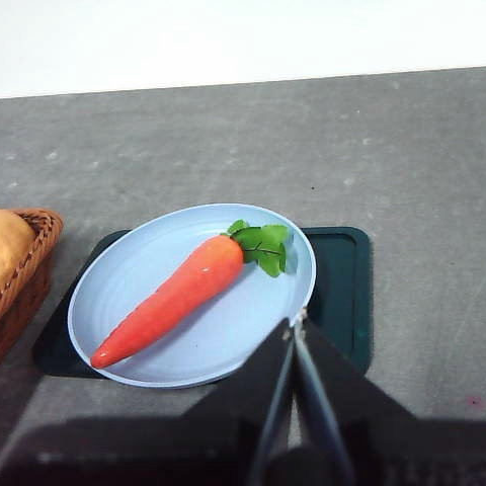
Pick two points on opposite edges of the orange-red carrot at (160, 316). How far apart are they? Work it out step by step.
True size ~ 12.8 cm
Opposite edges: (113, 363), (237, 243)
Apparent size = sqrt((237 - 113)**2 + (363 - 243)**2) = 173 px
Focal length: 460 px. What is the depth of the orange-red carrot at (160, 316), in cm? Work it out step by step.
Depth = focal length * true size / apparent size = 460 * 12.8 / 173 = 34.0 cm
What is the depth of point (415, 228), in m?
0.428
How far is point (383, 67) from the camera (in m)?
0.683
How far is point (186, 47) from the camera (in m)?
0.692
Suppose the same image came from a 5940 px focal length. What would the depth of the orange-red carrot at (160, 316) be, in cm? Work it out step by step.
Depth = focal length * true size / apparent size = 5940 * 12.8 / 173 = 439.5 cm
